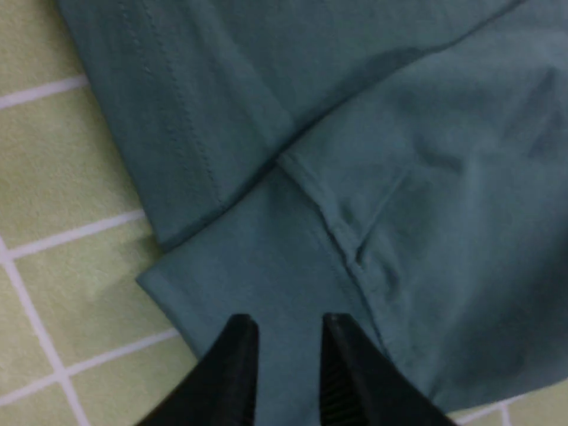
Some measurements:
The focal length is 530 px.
1. Quick one: depth of the point at (123, 85) (m)? Reply in plain English.
0.152 m from the camera.
2. Which of the point at (247, 281) or the point at (35, 66) is the shorter distance from the camera? Reply in plain English.
The point at (35, 66) is the nearer one.
3. Could you estimate how far the point at (379, 108) is from the camera (m)? Reply in plain English.
It's roughly 0.178 m from the lens.
4. Depth to the point at (206, 68), please. Use m. Reply in plain English.
I'd estimate 0.158 m.
5. Looking at this photo, what's the depth of the point at (315, 46) (m)? Reply in plain English.
About 0.167 m.
6. Along the viewing direction, how far away is the point at (60, 163) (m)? Reply in plain English.
0.152 m from the camera.
